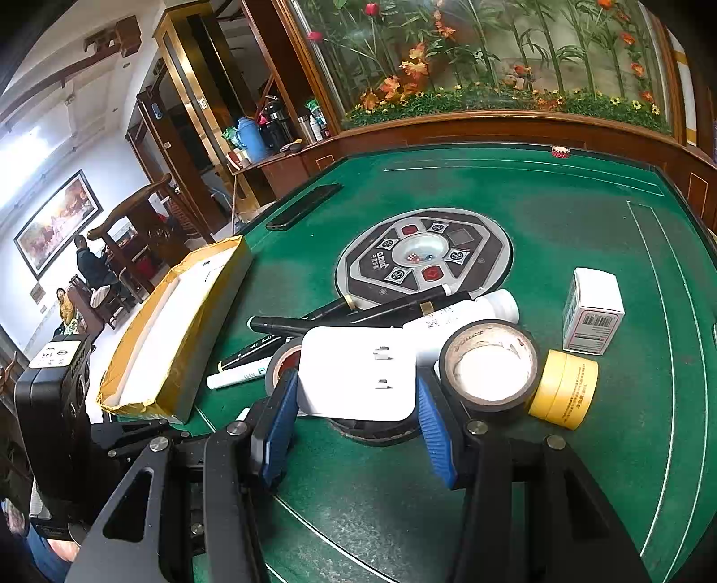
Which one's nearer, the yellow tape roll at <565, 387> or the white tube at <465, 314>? The yellow tape roll is closest.
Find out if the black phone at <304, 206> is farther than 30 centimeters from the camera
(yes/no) yes
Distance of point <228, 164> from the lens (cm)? 188.0 centimeters or so.
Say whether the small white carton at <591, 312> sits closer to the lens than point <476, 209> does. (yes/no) yes
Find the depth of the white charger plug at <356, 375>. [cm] 10.7 centimeters, roughly.
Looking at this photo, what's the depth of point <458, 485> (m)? I'd say 0.060 meters.
